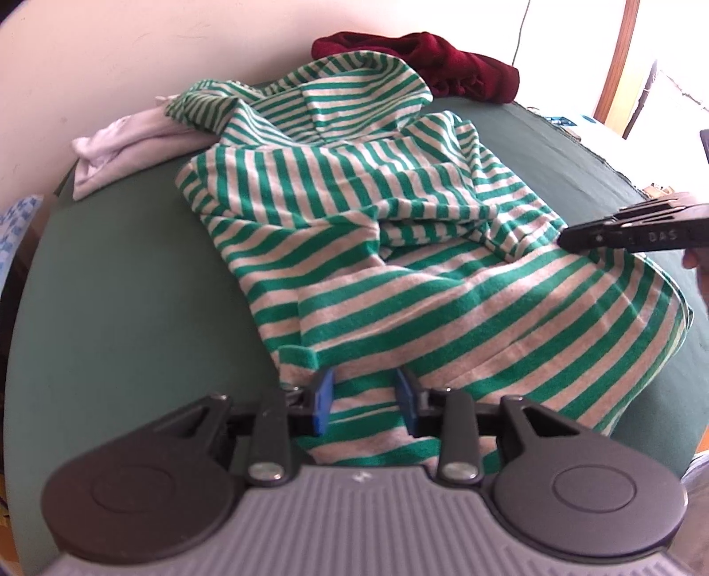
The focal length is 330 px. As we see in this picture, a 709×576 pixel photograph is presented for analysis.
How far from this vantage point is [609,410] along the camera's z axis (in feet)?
0.436

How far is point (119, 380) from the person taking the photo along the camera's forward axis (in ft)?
0.557

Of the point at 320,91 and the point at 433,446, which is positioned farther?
the point at 320,91

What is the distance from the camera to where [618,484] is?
0.146ft

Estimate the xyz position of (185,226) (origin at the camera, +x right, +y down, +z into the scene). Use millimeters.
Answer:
(-159, -61, 258)

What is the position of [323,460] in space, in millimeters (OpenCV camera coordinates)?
(-19, 74, 135)

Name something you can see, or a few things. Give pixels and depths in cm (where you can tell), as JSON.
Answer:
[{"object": "green-and-white striped garment", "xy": [399, 266]}, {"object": "dark red garment", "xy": [443, 58], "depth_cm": 42.1}, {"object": "green table", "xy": [111, 310], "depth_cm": 20.2}, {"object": "white cloth", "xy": [124, 142], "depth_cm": 30.5}]

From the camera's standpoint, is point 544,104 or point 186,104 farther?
point 544,104

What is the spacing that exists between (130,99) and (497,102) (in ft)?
2.178

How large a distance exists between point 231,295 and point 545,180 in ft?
1.135

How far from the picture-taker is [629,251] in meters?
0.178

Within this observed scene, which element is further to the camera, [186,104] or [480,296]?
[186,104]

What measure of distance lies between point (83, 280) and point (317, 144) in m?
0.277

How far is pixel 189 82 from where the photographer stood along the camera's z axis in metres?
0.453

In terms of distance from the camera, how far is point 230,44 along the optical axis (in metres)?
0.435

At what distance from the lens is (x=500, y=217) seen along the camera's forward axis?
25.5 centimetres

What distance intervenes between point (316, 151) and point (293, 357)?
21.1 centimetres

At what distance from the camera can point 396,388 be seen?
5.53 inches
